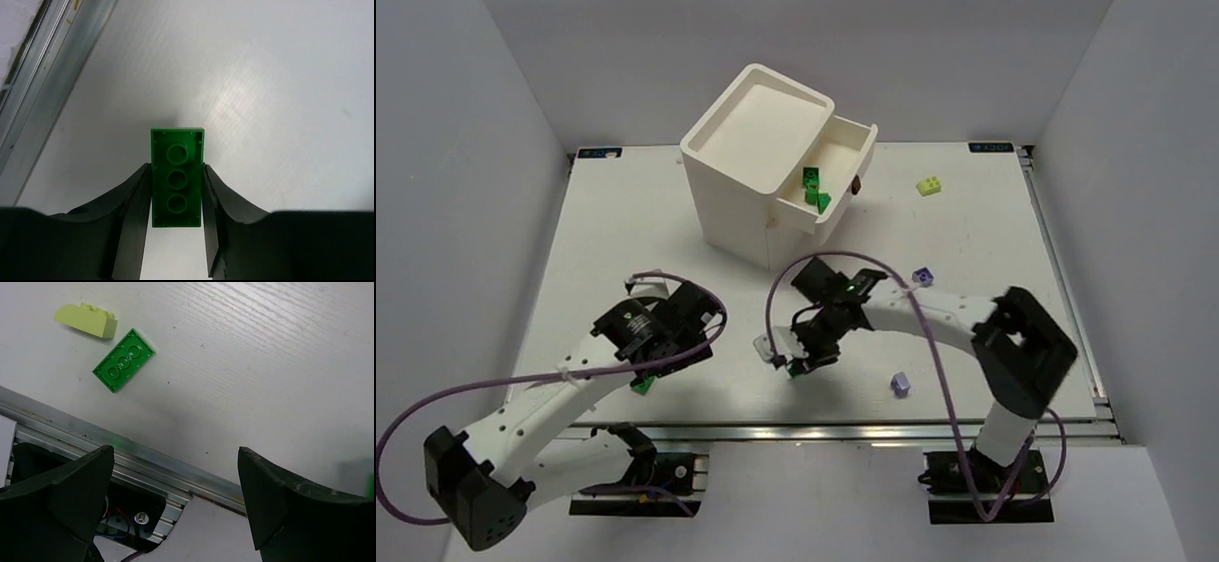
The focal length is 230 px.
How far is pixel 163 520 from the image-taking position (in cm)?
31.6

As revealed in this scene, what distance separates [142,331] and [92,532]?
0.194 metres

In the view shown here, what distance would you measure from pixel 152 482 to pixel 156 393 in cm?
12.0

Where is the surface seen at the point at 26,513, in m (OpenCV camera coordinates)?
(-0.047, 0.027, 0.067)

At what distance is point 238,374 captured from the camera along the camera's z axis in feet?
0.807

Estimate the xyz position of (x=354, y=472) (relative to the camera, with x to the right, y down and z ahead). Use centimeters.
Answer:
(21.0, 5.8, 27.6)

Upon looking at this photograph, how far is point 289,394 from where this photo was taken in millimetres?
250

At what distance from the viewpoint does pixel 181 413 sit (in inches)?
10.41

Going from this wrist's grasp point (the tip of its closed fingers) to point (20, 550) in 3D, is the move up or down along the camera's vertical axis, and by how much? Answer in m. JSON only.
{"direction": "down", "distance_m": 0.021}

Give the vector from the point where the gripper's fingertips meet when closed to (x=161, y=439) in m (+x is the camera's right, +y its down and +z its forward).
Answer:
(-0.020, 0.002, 0.127)

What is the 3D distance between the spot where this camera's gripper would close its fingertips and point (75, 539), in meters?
0.074

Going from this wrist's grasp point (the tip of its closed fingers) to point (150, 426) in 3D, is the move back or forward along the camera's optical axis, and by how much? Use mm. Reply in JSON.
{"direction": "forward", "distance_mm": 122}

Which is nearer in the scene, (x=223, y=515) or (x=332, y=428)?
(x=332, y=428)

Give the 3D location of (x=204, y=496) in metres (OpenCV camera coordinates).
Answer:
(0.029, 0.097, 0.304)

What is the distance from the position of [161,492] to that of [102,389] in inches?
5.88

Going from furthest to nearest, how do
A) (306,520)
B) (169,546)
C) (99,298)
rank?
1. (169,546)
2. (99,298)
3. (306,520)

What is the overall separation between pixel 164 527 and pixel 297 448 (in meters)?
0.204

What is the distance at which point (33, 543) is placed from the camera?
2.82 inches

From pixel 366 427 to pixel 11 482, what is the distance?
441 millimetres

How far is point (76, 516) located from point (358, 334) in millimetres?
287

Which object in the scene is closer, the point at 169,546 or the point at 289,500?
the point at 289,500

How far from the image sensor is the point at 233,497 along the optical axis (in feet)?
0.999

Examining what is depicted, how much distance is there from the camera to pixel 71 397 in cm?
26.5

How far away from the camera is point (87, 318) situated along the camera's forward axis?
0.678 ft

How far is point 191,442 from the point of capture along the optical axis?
27.5 cm

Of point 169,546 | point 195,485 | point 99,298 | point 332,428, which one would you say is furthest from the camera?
point 169,546
